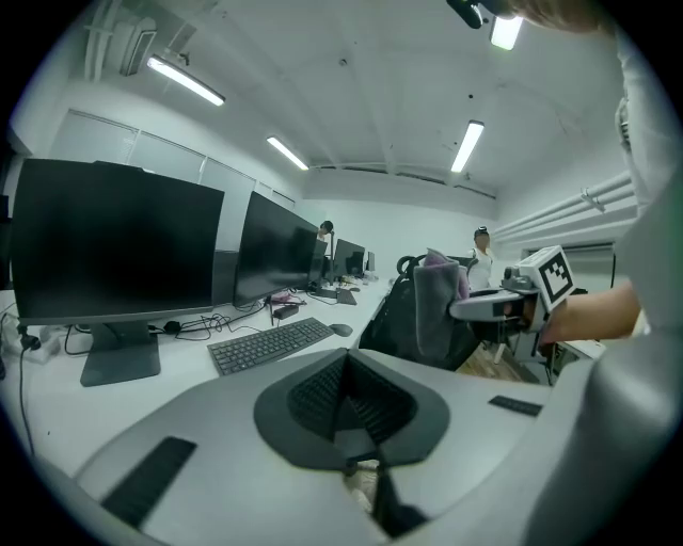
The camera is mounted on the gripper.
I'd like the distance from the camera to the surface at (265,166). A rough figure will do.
3.0 meters
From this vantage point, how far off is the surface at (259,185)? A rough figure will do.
3.1 meters
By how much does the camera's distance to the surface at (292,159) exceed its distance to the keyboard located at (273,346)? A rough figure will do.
2.4 meters
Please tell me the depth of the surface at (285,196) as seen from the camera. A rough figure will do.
3.9 meters
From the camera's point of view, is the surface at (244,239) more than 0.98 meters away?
No
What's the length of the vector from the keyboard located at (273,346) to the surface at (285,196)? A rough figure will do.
4.3 meters
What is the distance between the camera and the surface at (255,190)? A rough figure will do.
3.0 meters
